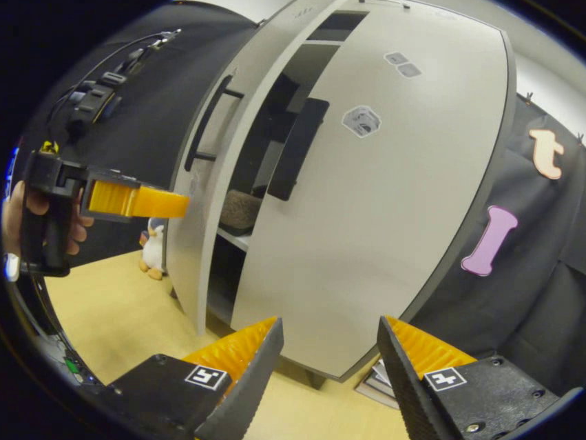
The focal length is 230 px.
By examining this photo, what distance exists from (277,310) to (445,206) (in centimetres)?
30.4

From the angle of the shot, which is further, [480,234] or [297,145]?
[480,234]

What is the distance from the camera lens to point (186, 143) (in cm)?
39.6

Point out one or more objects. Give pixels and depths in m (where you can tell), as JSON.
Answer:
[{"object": "shelf", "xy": [234, 238], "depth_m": 0.400}, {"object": "cabinet", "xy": [327, 23]}, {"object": "floor", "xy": [113, 312]}, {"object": "penguin", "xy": [151, 250], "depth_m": 0.572}, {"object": "shoe", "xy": [241, 212], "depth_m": 0.373}]

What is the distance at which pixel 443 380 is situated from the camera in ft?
0.151

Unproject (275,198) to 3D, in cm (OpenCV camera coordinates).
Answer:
(-2.3, -3.1, 29.0)

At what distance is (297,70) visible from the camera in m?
0.471

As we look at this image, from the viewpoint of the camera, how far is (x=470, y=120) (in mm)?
171

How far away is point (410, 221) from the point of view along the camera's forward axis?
0.231m

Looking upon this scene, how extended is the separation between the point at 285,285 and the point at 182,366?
0.255 metres

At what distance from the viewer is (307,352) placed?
1.093 ft

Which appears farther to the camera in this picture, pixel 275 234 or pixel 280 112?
pixel 280 112

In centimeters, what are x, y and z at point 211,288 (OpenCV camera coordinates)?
(-20.7, 18.5, 49.6)

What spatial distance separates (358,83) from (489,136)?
0.177m

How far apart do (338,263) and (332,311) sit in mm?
91

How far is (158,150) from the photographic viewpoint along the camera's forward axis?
0.864m

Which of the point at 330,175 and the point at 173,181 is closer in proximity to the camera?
the point at 330,175

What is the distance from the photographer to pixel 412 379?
0.058 m
